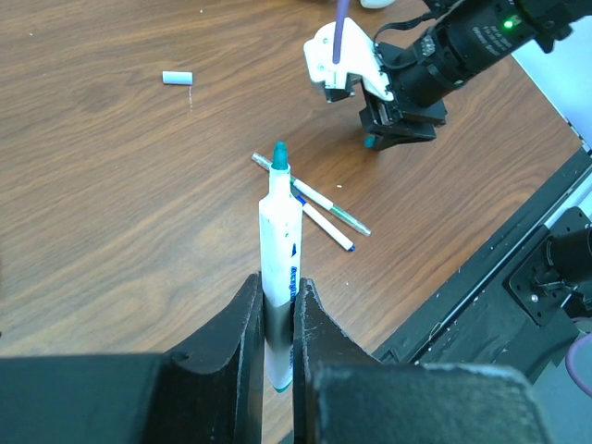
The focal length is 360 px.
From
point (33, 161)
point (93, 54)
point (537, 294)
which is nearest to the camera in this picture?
point (33, 161)

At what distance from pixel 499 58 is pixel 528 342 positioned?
0.326 metres

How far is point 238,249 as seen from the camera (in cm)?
35.5

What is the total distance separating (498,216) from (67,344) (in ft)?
1.644

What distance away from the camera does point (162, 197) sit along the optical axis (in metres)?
0.348

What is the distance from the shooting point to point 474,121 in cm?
52.1

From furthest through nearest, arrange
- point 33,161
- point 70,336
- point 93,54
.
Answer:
1. point 93,54
2. point 33,161
3. point 70,336

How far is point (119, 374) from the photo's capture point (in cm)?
3.5

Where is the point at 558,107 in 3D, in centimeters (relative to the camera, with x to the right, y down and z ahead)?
(45.6, -20.9, 63.4)

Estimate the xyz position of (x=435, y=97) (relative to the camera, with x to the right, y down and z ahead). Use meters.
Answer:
(0.121, -0.116, 0.326)

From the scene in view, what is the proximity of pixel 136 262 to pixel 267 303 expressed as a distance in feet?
0.800

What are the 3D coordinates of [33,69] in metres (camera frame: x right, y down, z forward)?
(-0.261, -0.151, 0.347)

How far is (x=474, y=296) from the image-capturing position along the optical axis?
426 millimetres

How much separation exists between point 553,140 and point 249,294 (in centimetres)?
63.5

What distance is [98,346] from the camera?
29.4 cm

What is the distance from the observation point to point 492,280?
1.442 feet

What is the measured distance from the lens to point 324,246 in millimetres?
385

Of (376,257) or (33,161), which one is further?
(376,257)

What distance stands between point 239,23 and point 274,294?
0.429 meters

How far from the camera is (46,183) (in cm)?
32.0

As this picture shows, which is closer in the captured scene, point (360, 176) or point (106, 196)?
point (106, 196)

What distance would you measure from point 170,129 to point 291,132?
0.434 feet

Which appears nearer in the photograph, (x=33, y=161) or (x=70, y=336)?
(x=70, y=336)
